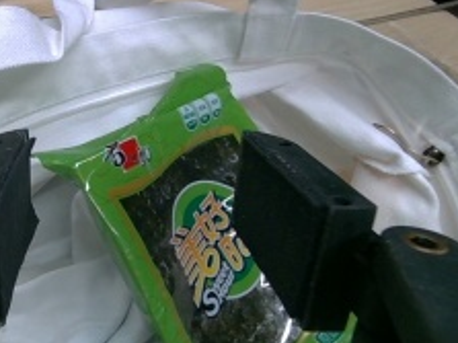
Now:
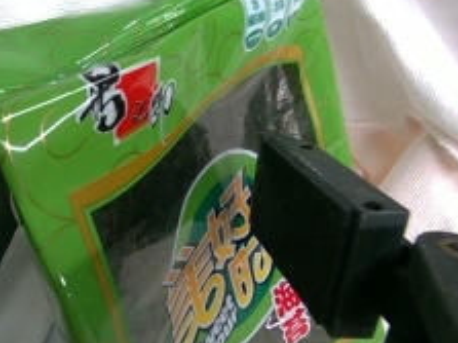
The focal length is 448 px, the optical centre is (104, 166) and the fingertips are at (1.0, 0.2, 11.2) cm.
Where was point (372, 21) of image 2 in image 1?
[294, 105]
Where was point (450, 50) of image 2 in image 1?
[350, 107]
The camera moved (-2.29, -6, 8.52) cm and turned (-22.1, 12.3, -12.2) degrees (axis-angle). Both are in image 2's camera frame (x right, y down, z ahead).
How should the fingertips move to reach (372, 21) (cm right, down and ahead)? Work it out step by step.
Same point in image 1: (294, 105)
Lens distortion: small
Corrected for the turn = (294, 105) rotated by (22.1, -12.3, 12.2) degrees = (231, -42)
Parallax in x = 231 - 372 = -141 px
Pixels from centre = 231 - 104 = 127 px
Depth = (focal length · move right - pixels from centre · move ahead) / parallax = (448 · (-2.29) - 127 · 8.52) / (-141) = (-1025.92 - 1082.04) / (-141) = -2107.96 / (-141) = 15.0 cm
Right of the camera = (x - centre x) · depth / focal length = (372 - 104) · 15.0 / 448 = 9.0 cm
Down from the camera = (y - centre y) · depth / focal length = (21 - 166) · 15.0 / 448 = -4.9 cm
From the fingertips = (right, down, depth) - fingertips = (9.0, -4.9, 15.0) - (1.0, 0.2, 11.2) = (8.0, -5.1, 3.8) cm
Between the fingers? no
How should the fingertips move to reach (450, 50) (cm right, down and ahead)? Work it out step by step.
Same point in image 1: (350, 107)
Lens distortion: small
Corrected for the turn = (350, 107) rotated by (22.1, -12.3, 12.2) degrees = (280, -24)
Parallax in x = 280 - 450 = -170 px
Pixels from centre = 280 - 104 = 176 px
Depth = (focal length · move right - pixels from centre · move ahead) / parallax = (448 · (-2.29) - 176 · 8.52) / (-170) = (-1025.92 - 1499.52) / (-170) = -2525.44 / (-170) = 14.9 cm
Right of the camera ≈ 11.7 cm
Down from the camera ≈ -3.9 cm
From the fingertips = (right, down, depth) - fingertips = (11.7, -3.9, 14.9) - (1.0, 0.2, 11.2) = (10.7, -4.1, 3.7) cm
Between the fingers? no
